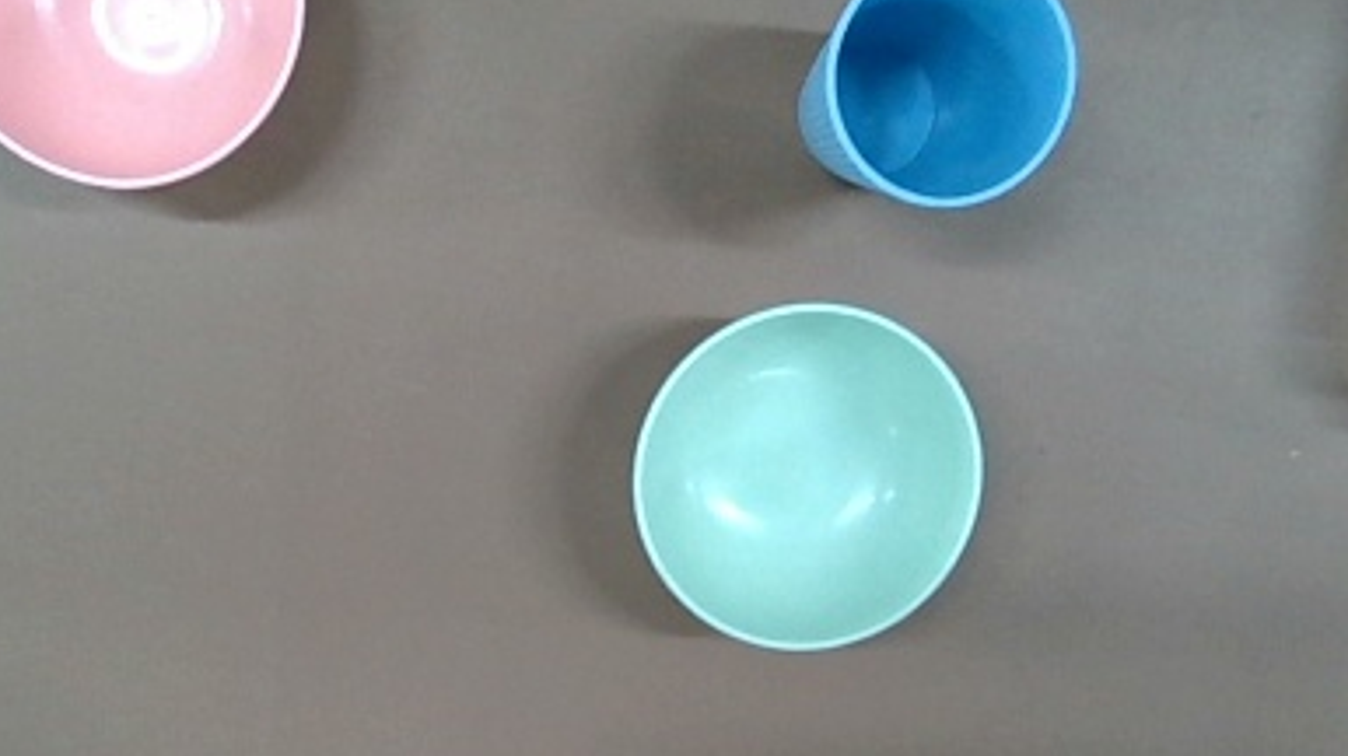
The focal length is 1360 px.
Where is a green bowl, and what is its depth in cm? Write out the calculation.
Pixel: (807, 467)
Opposite edges: (635, 477), (978, 477)
Apparent size = 978 - 635 = 343 px
Physical size ≈ 13.4 cm
Distance from the camera = focal length * physical size / apparent size = 1360 * 13.4 / 343 = 53.1 cm
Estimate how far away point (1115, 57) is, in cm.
54.5
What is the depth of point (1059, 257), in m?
0.561
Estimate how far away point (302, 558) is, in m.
0.575
